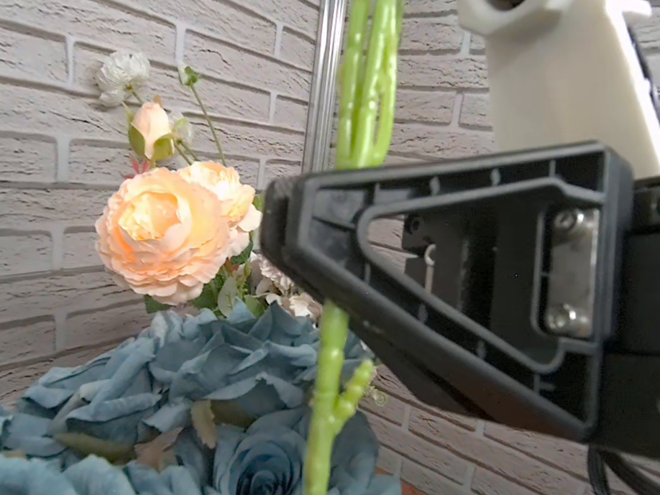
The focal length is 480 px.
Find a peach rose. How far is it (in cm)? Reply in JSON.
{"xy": [163, 230], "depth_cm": 28.7}
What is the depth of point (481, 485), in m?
0.757
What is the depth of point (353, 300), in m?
0.094
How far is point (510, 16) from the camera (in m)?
0.141
